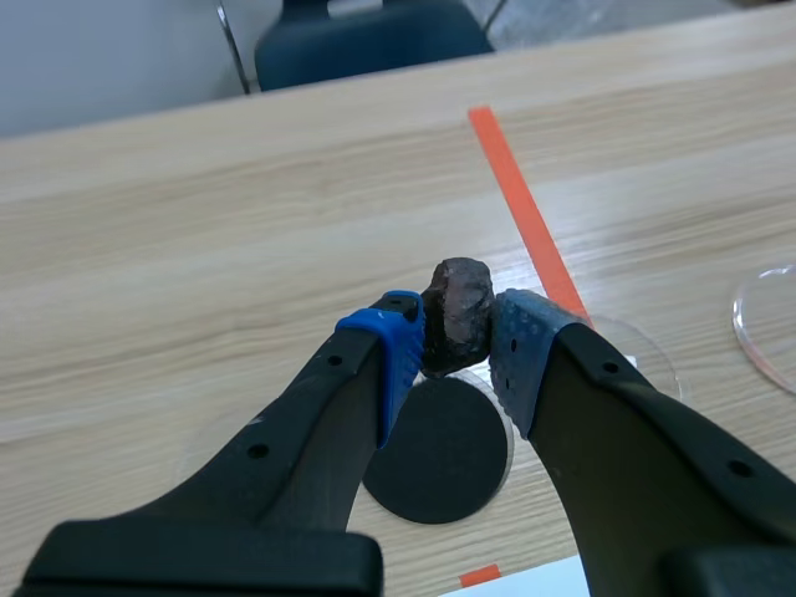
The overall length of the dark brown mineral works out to 3.2 cm.
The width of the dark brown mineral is 1.8 cm.
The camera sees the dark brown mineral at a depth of 13.4 cm.
